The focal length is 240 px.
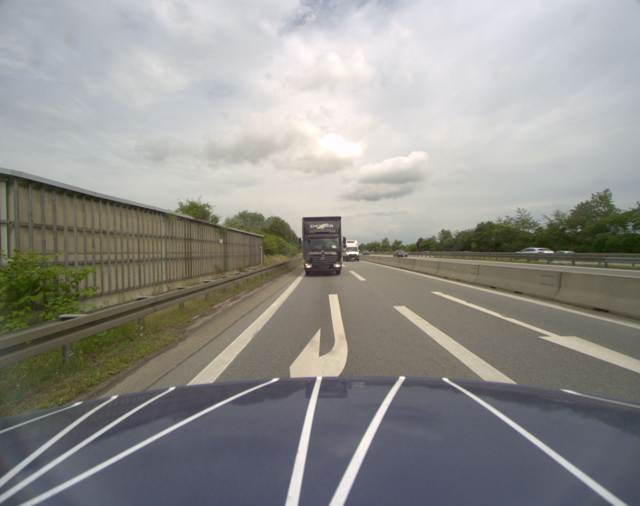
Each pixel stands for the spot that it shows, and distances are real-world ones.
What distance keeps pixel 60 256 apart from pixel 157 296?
301cm

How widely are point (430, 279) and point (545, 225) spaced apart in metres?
62.7

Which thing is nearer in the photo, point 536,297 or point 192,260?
point 536,297

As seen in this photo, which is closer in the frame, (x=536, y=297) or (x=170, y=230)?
(x=536, y=297)

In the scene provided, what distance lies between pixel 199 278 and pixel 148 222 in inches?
143

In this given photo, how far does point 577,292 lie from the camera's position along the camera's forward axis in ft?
20.2

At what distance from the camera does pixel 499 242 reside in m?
65.1

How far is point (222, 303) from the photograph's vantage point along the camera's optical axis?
7.73 meters

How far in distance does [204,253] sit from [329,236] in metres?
6.99

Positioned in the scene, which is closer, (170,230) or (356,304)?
(356,304)

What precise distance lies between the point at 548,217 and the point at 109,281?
7989cm

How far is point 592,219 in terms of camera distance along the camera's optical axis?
149 ft

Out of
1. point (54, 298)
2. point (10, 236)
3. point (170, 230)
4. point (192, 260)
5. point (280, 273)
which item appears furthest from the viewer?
point (280, 273)

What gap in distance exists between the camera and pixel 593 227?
40.6 meters

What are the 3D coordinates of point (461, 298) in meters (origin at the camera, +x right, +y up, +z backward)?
(4.63, -1.48, -8.04)

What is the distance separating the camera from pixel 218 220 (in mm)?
11865

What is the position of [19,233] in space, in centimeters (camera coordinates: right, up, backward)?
(-547, 35, -445)

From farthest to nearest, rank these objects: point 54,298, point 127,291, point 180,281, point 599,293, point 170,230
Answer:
point 180,281, point 170,230, point 127,291, point 599,293, point 54,298

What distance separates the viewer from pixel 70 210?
5308 mm

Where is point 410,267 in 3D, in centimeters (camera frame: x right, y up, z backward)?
(662, -105, -1793)

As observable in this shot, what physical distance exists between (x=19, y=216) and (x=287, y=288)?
8.04 metres

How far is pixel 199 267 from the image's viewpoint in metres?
10.8

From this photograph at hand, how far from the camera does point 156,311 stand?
15.3 feet
